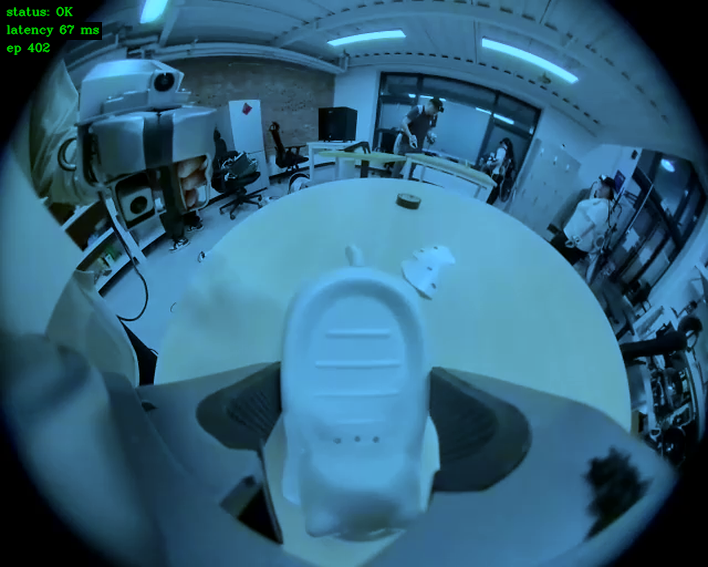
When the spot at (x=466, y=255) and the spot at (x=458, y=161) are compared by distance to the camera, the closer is the spot at (x=466, y=255).
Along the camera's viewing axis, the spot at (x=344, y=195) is 15 in out.
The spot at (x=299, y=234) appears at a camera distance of 10 in.
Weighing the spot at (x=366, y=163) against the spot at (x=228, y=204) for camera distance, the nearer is the spot at (x=366, y=163).
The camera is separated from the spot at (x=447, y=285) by 8 in.
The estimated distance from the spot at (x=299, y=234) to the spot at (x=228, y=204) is 100 in.
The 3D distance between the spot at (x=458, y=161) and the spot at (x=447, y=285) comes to 170 in.
